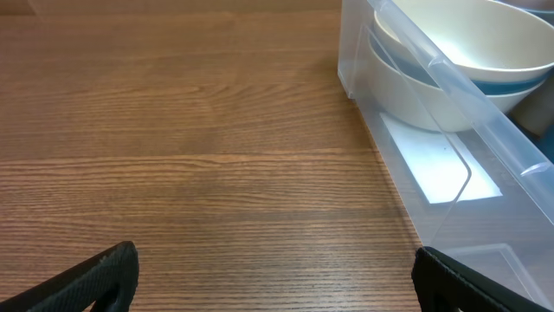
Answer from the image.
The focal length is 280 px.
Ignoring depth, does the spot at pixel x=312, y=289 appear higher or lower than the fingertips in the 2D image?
lower
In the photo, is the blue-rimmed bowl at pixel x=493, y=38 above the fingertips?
yes
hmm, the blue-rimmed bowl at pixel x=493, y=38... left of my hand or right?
right
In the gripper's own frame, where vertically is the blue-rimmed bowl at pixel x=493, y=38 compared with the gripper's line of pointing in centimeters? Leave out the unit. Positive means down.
-5.4
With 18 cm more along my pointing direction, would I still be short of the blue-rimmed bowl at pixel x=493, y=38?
yes
